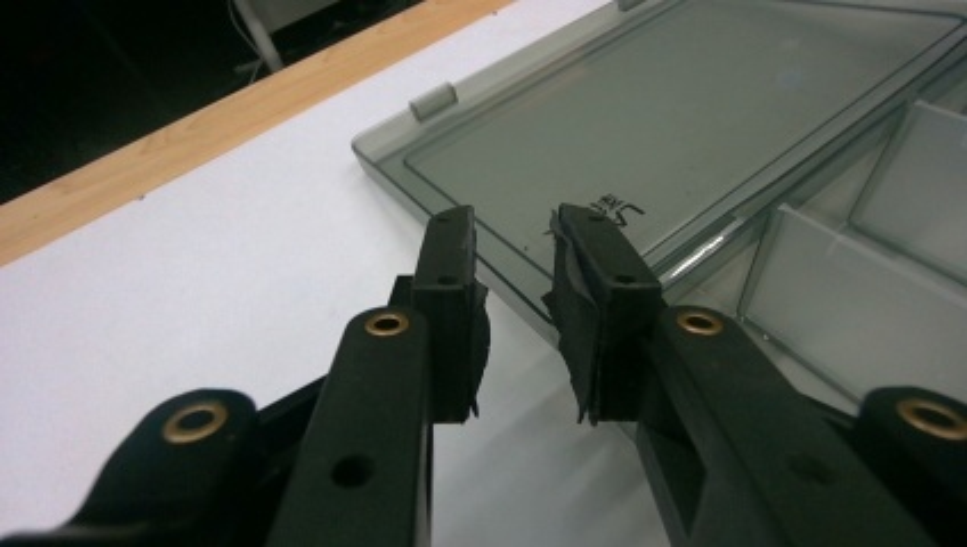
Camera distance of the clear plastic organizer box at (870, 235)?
about 141 millimeters

